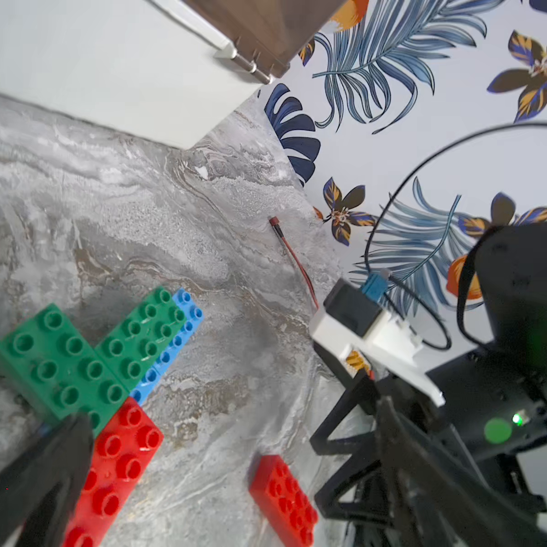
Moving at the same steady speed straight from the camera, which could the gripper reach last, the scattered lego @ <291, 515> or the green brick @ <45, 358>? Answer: the scattered lego
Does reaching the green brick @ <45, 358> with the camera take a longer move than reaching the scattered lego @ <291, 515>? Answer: no
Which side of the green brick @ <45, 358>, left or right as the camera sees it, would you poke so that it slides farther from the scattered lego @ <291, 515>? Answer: right
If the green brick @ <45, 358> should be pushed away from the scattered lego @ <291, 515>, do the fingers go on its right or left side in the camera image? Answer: right
